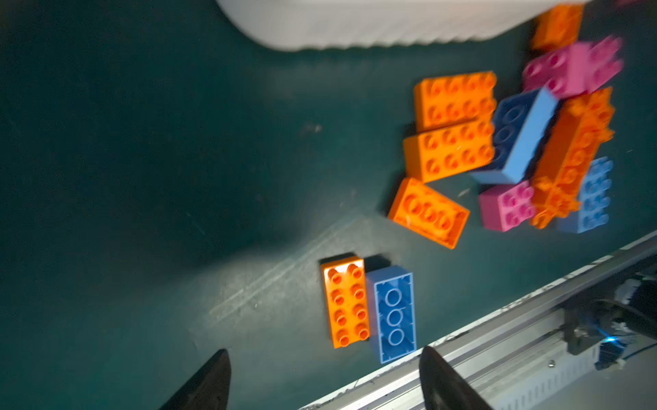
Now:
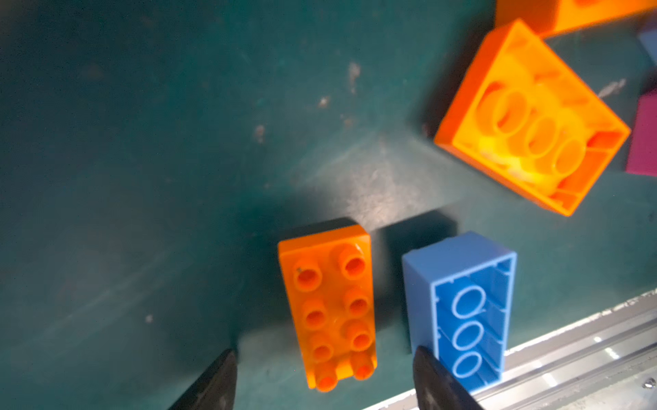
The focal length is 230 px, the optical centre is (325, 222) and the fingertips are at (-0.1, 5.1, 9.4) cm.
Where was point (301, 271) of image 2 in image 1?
[333, 276]
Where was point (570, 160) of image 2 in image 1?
[447, 224]
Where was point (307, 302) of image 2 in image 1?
[336, 292]
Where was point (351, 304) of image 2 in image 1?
[356, 294]
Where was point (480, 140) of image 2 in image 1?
[406, 217]
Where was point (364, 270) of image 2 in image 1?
[361, 275]
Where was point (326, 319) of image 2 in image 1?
[345, 301]
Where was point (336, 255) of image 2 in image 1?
[348, 269]
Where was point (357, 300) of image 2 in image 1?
[358, 291]
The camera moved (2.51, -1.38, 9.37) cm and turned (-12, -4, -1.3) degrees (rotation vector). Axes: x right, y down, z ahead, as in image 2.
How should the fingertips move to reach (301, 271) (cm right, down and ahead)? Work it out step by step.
Match in image 1: (333, 276)
Lens distortion: small
With the camera's turn undone = (333, 276) rotated by (12, 4, 1.3) degrees = (348, 227)
Shift in x = 348 - 301 = 47 px
Pixels from centre = 348 - 325 = 23 px
Depth = (focal length * move right - pixels from centre * move ahead) / shift = (230 * 2.51 - 23 * 9.37) / 47 = (577.3 - 215.51) / 47 = 361.79 / 47 = 7.7 cm
Right of the camera = (x - centre x) * depth / focal length = (301 - 325) * 7.7 / 230 = -0.8 cm
Down from the camera = (y - centre y) * depth / focal length = (271 - 222) * 7.7 / 230 = 1.6 cm
From the fingertips = (right, down, depth) - fingertips = (-0.8, 1.6, 7.7) - (-0.1, 5.1, 9.4) = (-0.7, -3.5, -1.7) cm
Between the fingers? no
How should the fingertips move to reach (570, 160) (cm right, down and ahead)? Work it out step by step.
Match in image 1: (447, 224)
Lens distortion: small
With the camera's turn undone = (447, 224) rotated by (12, 4, 1.3) degrees = (472, 177)
Shift in x = 472 - 570 = -98 px
Pixels from centre = 472 - 325 = 147 px
Depth = (focal length * move right - pixels from centre * move ahead) / shift = (230 * 2.51 - 147 * 9.37) / (-98) = (577.3 - 1377.39) / (-98) = -800.09 / (-98) = 8.2 cm
Right of the camera = (x - centre x) * depth / focal length = (570 - 325) * 8.2 / 230 = 8.7 cm
Down from the camera = (y - centre y) * depth / focal length = (160 - 222) * 8.2 / 230 = -2.2 cm
From the fingertips = (right, down, depth) - fingertips = (8.7, -2.2, 8.2) - (-0.1, 5.1, 9.4) = (8.8, -7.3, -1.2) cm
Between the fingers? no
